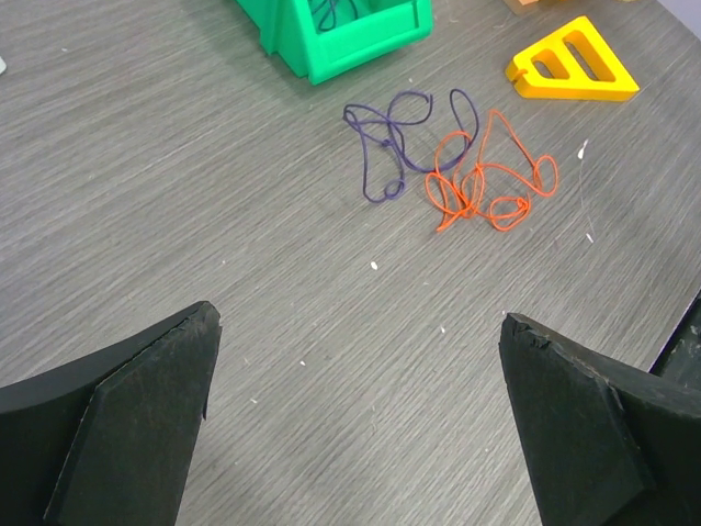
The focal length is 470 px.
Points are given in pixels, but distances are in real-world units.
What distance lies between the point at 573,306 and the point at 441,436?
14.5 centimetres

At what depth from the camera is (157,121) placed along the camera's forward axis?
32.1 cm

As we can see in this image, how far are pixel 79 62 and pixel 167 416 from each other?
306 mm

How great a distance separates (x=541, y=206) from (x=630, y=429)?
12.84 inches

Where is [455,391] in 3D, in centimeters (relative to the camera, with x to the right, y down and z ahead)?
(6.7, 8.1, 29.7)

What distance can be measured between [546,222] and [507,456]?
18.1 centimetres

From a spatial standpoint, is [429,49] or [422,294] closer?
[422,294]

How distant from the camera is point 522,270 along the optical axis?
0.345 metres

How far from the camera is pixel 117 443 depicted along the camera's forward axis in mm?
90

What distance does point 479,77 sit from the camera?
0.414 meters

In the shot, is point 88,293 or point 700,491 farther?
point 88,293

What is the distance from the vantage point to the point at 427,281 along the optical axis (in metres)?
0.323

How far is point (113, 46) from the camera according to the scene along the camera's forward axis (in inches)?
13.20

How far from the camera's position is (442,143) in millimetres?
372

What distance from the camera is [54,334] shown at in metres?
0.257

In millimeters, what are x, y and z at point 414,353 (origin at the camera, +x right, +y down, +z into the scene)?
(41, 57, 300)

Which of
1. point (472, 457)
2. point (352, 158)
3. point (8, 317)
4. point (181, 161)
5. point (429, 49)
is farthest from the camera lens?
point (429, 49)
